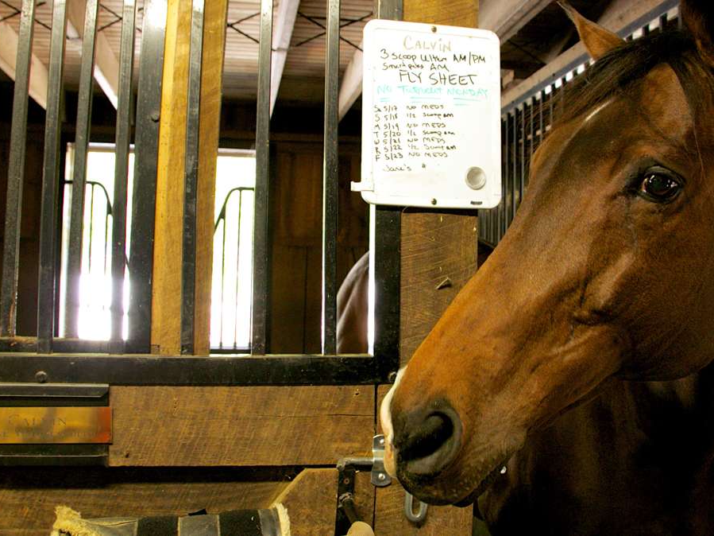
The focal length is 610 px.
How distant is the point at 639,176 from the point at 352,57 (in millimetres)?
3512

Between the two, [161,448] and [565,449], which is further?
[565,449]

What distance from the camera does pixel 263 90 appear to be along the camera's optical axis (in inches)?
42.6

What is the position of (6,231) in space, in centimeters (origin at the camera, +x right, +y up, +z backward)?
(-60, 6, -107)

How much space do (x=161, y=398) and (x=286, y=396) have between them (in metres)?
0.20

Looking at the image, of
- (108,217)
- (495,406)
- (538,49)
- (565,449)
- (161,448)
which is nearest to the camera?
(495,406)

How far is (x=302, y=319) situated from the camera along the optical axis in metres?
5.58

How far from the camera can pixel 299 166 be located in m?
5.62

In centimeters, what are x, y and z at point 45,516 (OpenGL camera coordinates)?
(-50, -40, -101)

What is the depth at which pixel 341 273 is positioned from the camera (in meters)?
5.52

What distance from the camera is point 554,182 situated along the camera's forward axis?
0.87 meters

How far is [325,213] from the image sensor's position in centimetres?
108

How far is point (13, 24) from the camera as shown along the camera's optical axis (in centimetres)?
360

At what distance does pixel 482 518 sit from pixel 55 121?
52.3 inches

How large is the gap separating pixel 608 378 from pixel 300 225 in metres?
4.86

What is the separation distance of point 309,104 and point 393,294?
463 centimetres

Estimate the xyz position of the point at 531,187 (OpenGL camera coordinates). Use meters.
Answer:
(0.26, 0.12, -0.91)

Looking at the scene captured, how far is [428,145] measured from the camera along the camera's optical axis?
1068 mm

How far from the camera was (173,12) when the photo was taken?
1.08m

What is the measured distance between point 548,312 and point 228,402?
54cm

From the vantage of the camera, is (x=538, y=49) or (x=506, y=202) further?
(x=538, y=49)

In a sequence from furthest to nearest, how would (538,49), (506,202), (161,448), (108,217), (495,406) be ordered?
(108,217)
(538,49)
(506,202)
(161,448)
(495,406)

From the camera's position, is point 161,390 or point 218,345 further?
point 218,345
